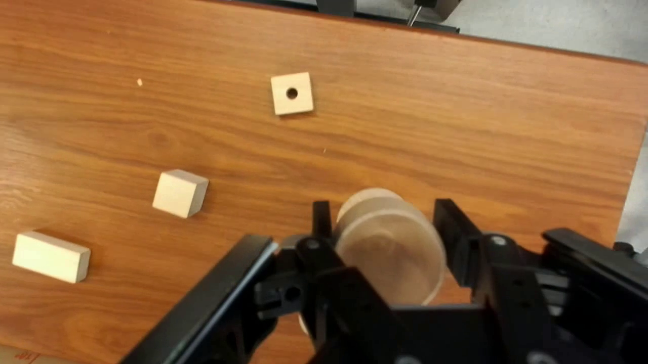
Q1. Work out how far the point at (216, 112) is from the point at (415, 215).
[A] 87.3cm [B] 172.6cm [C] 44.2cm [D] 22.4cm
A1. D

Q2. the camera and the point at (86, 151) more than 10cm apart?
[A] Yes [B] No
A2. A

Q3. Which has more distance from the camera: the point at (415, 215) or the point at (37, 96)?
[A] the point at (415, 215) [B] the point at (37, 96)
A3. B

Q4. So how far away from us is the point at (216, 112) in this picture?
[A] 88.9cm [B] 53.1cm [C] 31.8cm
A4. C

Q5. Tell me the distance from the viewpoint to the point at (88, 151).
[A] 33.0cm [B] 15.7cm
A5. A

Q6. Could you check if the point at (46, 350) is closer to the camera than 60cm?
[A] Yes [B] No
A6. A

